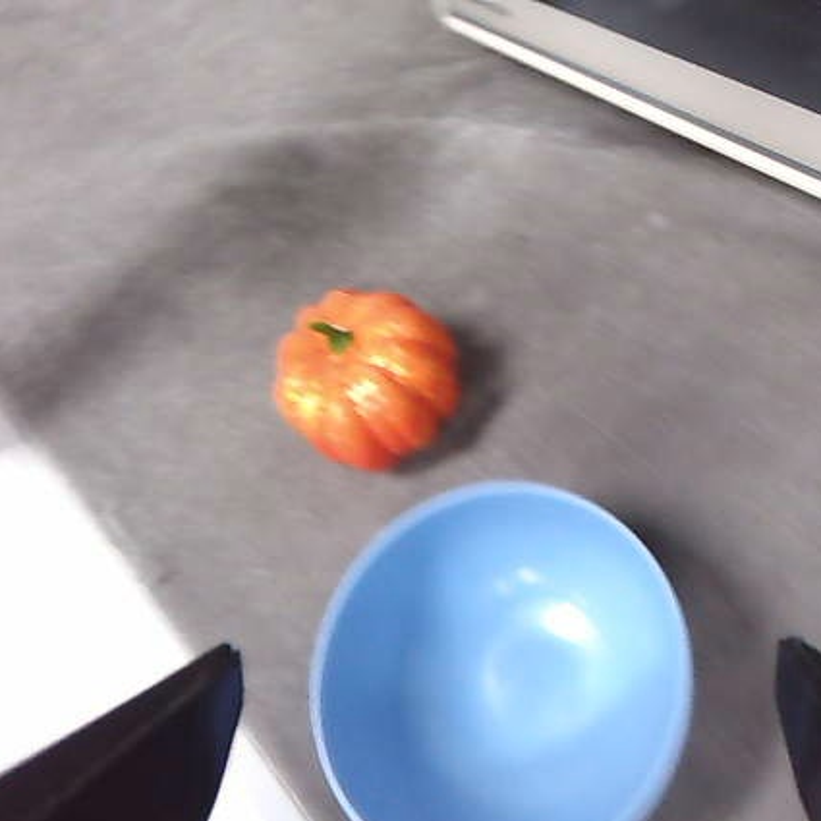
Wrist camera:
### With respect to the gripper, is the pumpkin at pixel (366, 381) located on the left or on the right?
Left.

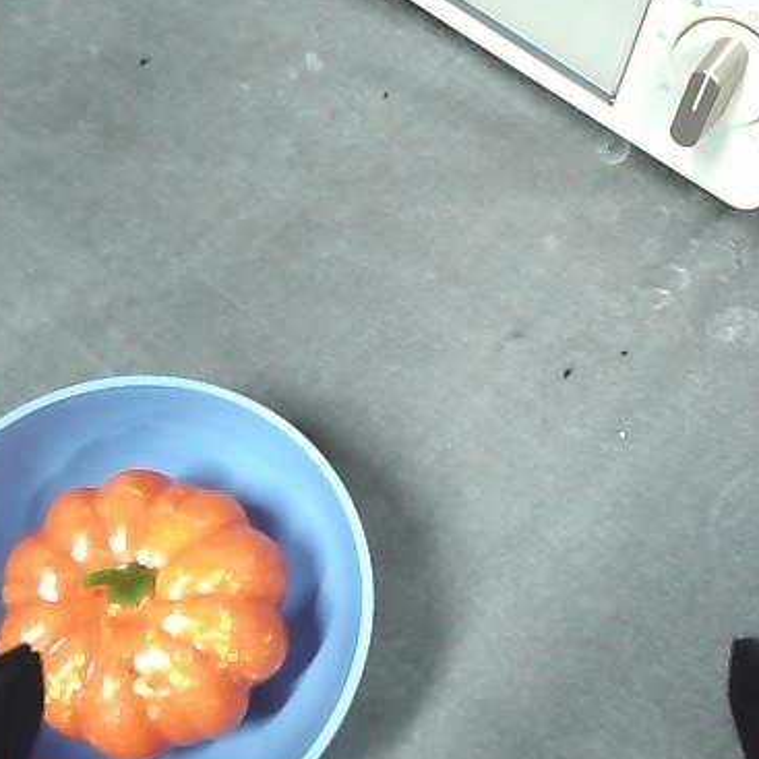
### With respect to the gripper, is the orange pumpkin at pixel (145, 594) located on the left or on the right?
Left.

